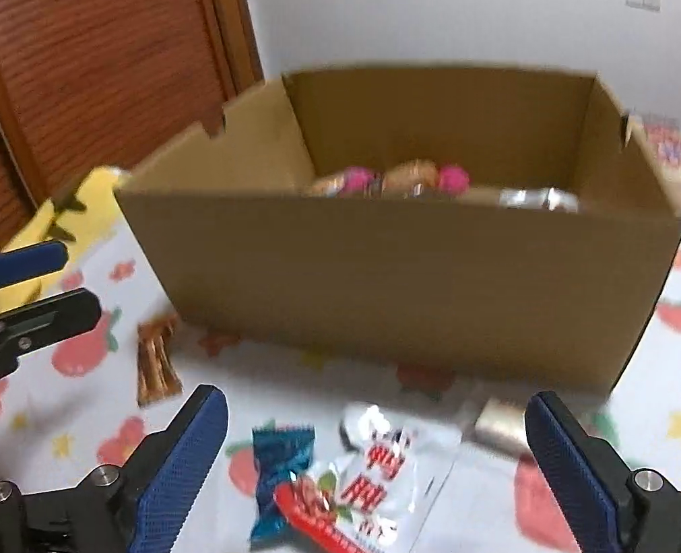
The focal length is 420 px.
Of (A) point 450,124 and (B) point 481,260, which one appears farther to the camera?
(A) point 450,124

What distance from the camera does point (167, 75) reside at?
3.055 ft

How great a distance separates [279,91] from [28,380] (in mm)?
364

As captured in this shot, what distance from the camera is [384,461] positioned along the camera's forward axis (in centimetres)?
18.6

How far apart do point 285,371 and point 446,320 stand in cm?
11.2

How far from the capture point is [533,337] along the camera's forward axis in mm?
188

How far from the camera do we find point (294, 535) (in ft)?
0.58

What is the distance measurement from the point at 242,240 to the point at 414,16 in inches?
75.57

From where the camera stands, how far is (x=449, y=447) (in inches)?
7.85

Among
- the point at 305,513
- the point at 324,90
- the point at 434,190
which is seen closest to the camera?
the point at 305,513

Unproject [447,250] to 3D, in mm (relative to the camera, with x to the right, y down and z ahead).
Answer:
(45, -11, 170)

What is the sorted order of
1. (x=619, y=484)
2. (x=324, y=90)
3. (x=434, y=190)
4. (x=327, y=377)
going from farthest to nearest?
(x=324, y=90) > (x=434, y=190) > (x=327, y=377) > (x=619, y=484)

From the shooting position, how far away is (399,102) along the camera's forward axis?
1.183ft

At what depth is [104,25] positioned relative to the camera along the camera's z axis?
27.92 inches

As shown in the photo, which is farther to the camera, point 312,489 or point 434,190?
point 434,190

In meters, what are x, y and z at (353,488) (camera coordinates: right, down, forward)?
(0.005, 0.100, 0.177)

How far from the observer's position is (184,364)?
0.910 feet

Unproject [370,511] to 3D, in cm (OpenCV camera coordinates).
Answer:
(1.2, 10.9, 17.0)

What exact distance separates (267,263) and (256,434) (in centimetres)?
9.3

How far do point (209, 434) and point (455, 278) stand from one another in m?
0.12

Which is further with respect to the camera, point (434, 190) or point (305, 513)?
point (434, 190)

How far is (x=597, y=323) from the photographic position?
16.6 cm

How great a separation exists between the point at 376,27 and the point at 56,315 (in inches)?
80.89
